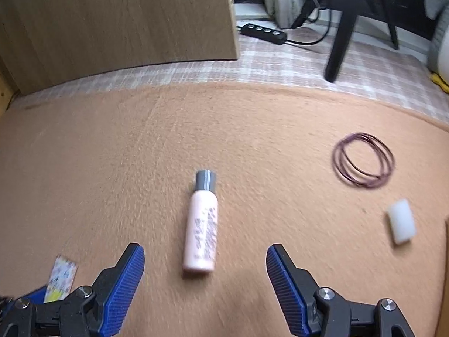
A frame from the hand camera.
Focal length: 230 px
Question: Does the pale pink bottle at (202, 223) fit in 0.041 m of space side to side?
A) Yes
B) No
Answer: A

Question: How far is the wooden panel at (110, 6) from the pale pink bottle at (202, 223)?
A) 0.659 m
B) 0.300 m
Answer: B

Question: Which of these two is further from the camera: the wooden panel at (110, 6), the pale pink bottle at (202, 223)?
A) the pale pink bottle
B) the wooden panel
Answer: B

